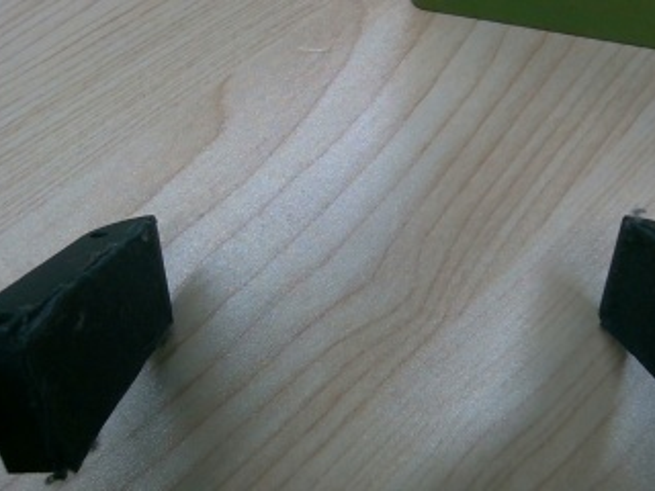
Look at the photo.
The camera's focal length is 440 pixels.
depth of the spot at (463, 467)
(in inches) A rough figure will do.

3 in

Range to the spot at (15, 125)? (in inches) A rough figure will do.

4 in

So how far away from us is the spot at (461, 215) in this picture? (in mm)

100 mm

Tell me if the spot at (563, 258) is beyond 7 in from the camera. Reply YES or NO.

NO

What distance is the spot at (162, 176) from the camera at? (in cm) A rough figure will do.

11 cm

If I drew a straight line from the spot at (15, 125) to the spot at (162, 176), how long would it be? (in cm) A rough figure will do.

4 cm

